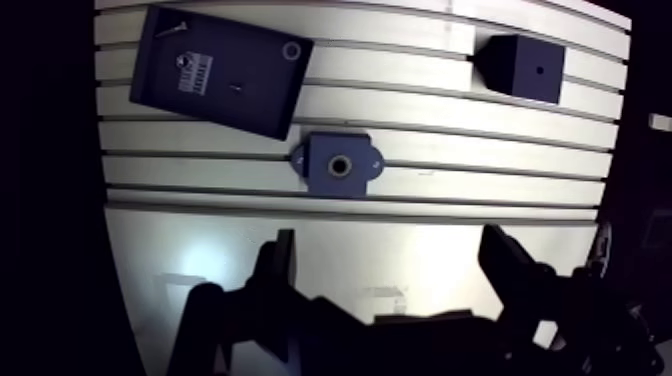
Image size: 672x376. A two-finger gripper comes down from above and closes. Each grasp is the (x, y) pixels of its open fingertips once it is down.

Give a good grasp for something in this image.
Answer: [[520, 101], [531, 35]]

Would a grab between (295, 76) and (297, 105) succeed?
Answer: No

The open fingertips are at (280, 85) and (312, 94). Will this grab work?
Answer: Yes

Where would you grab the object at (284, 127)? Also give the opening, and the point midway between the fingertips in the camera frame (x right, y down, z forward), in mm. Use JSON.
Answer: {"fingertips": [[284, 86], [308, 93]], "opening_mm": 30, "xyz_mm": [-30, -123, 451]}

